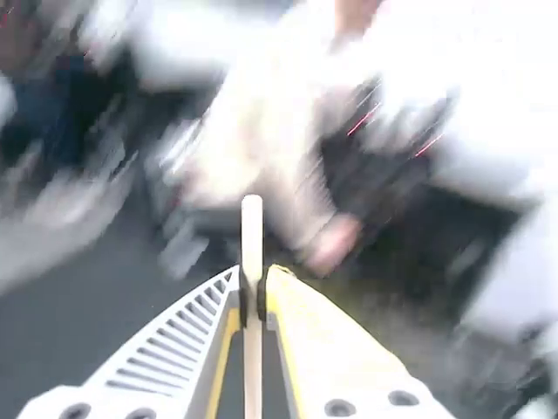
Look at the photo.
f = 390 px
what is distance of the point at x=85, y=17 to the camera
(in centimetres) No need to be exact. 128cm
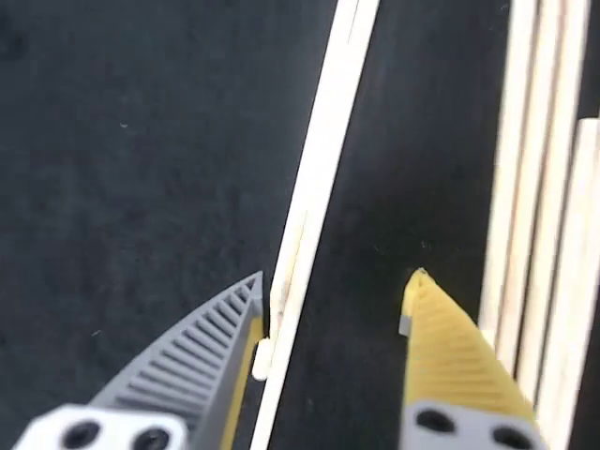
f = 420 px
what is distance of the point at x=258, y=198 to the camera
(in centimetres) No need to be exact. 14cm
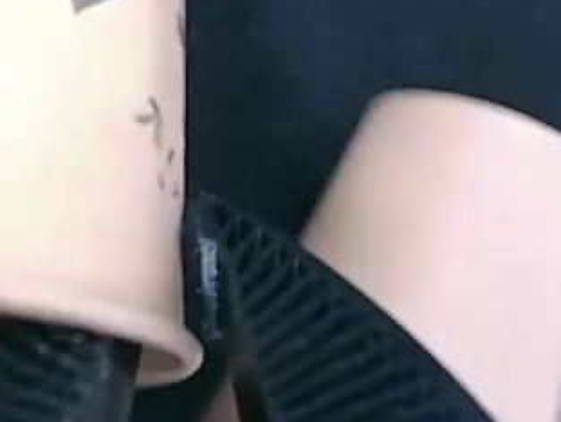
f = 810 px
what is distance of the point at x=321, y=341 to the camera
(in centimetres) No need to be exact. 11cm
